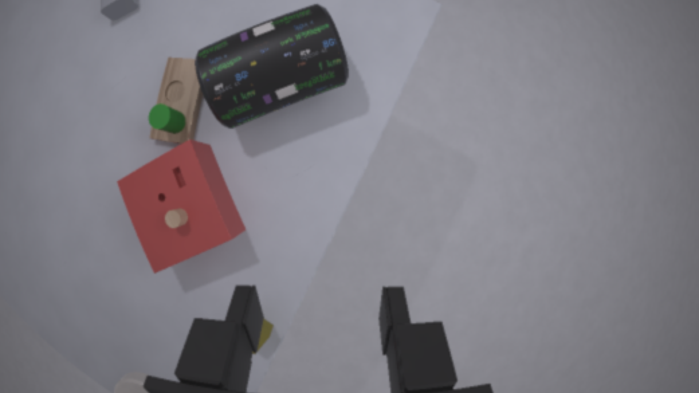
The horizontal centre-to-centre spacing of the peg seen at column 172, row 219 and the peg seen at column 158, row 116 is 9 cm.
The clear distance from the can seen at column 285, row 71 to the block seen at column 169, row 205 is 3 cm.
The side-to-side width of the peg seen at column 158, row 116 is 2 cm.
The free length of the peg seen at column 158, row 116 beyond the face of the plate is 3 cm.
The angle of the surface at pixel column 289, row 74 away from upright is 51°.
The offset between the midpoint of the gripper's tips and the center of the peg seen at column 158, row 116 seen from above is 18 cm.
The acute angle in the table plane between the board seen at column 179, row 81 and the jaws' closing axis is 80°.
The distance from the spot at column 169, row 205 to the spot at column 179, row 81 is 12 cm.
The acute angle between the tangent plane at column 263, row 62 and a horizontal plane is 15°.
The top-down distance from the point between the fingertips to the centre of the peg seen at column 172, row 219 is 12 cm.
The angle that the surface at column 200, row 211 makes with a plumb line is 90°.
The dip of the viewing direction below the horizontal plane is 85°.
